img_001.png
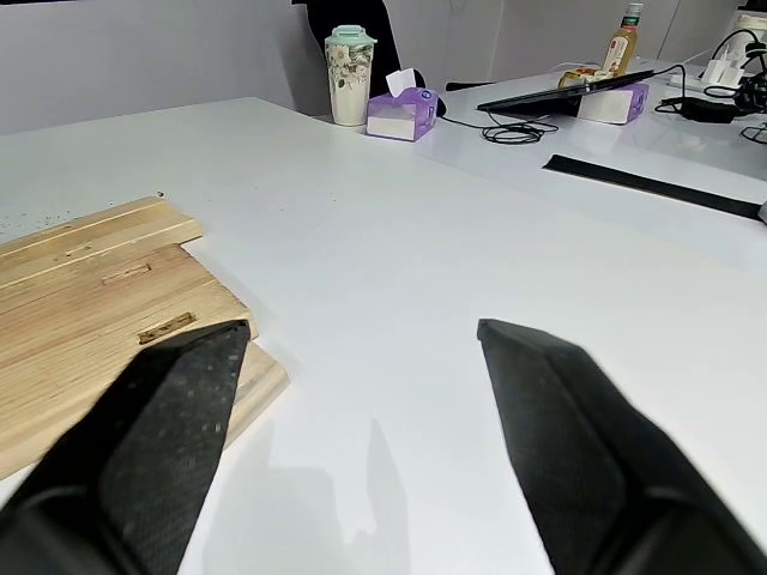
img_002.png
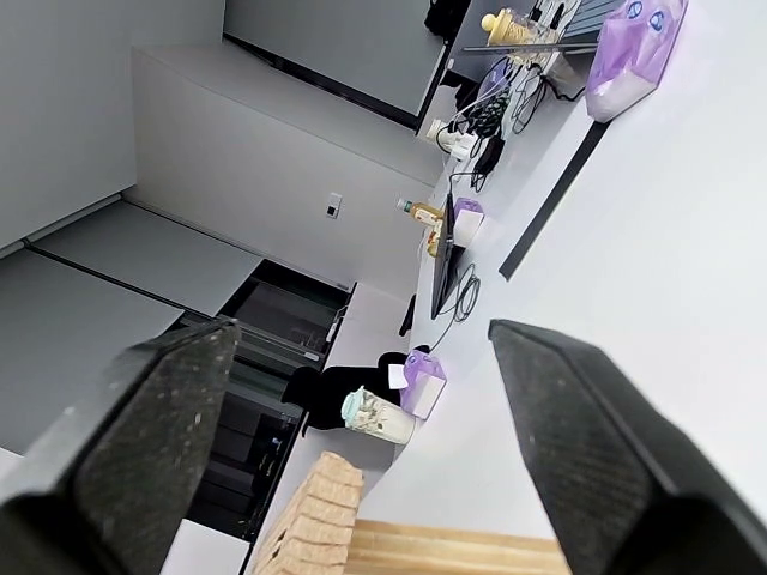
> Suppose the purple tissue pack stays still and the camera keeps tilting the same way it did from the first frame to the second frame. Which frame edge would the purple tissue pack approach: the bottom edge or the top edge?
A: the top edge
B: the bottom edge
B: the bottom edge
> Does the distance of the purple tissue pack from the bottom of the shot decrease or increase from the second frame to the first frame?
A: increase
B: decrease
A: increase
